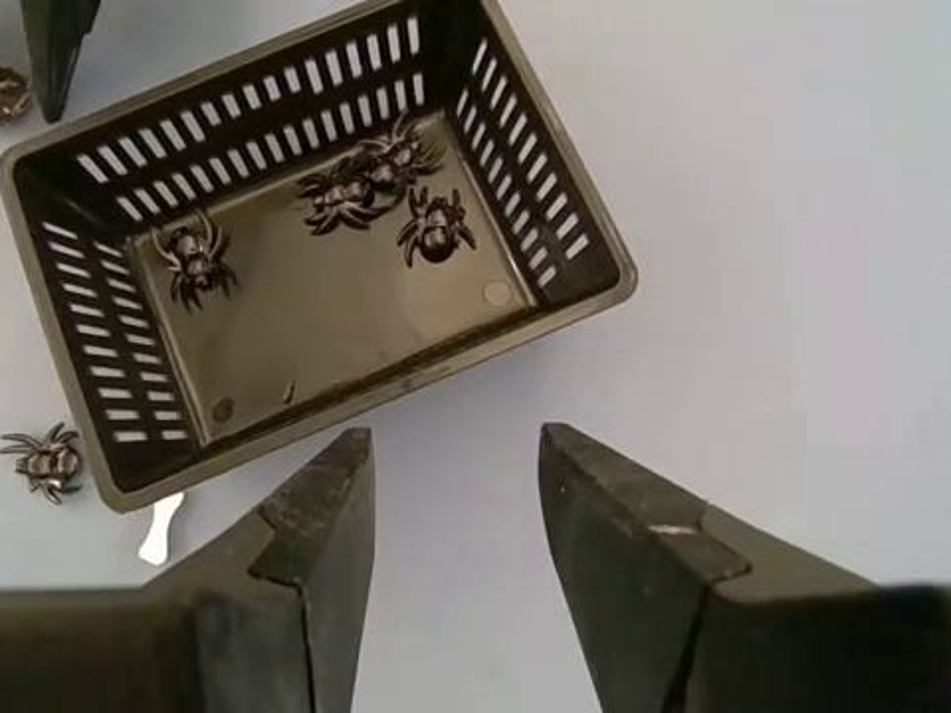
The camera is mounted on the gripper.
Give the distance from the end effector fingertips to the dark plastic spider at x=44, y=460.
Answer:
Around 17.6 cm to the dark plastic spider at x=44, y=460.
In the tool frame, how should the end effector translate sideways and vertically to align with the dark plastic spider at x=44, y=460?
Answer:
In the gripper's frame, pointing the fingers straight at the dark plastic spider at x=44, y=460 calls for a shift of 13.2 cm to the left and 5.7 cm down.
